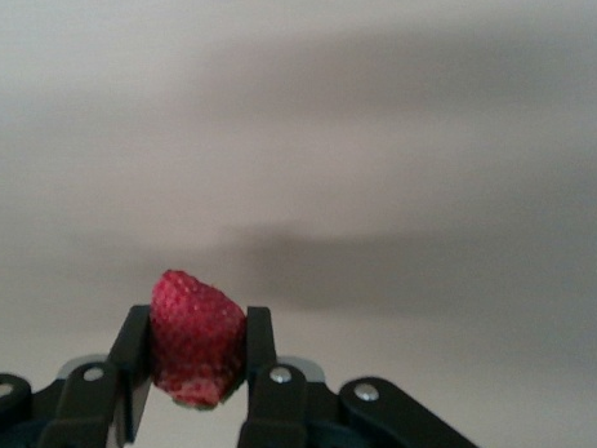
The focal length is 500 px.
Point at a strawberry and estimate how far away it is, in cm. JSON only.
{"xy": [199, 325], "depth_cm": 13.9}
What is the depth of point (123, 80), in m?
0.192
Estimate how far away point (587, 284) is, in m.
0.192
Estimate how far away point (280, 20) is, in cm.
17.9
